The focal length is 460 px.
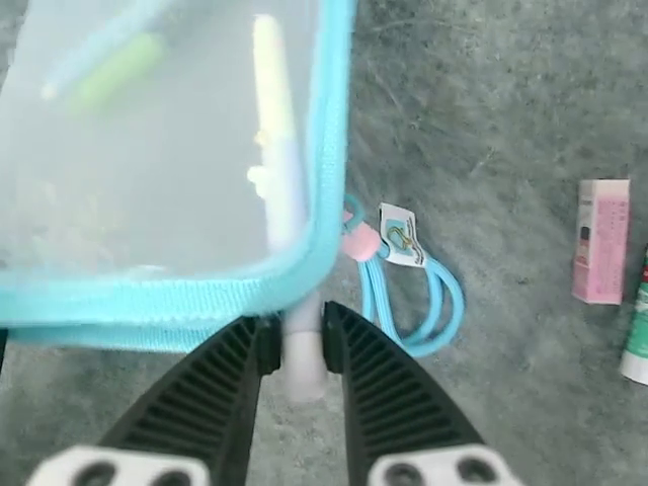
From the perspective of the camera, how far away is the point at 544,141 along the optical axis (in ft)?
0.75

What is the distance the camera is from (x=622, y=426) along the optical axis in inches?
9.45

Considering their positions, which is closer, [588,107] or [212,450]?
[212,450]

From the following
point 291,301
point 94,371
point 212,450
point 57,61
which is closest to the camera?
point 212,450

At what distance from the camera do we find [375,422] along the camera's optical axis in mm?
90

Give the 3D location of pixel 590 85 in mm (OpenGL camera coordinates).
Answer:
(127, 78, -226)

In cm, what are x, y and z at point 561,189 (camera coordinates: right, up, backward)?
(11.5, 2.7, -23.1)

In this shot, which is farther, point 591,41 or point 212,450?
point 591,41

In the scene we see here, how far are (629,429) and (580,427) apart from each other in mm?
26

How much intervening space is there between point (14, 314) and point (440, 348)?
0.19 m

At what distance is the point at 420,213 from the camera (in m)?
0.23

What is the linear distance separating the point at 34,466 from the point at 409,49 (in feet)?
1.01

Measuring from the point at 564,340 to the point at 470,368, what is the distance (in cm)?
5.0

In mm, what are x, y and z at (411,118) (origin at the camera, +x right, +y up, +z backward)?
(39, 63, -232)

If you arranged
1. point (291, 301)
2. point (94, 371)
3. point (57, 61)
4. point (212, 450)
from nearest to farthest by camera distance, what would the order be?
point (212, 450), point (291, 301), point (57, 61), point (94, 371)

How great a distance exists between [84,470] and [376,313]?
0.593ft

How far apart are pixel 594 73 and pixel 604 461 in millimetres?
201

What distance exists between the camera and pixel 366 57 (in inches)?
9.08

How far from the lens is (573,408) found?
0.24 meters

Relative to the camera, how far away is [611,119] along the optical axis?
0.23m

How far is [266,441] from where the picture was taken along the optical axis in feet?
0.82

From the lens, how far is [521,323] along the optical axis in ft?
0.78
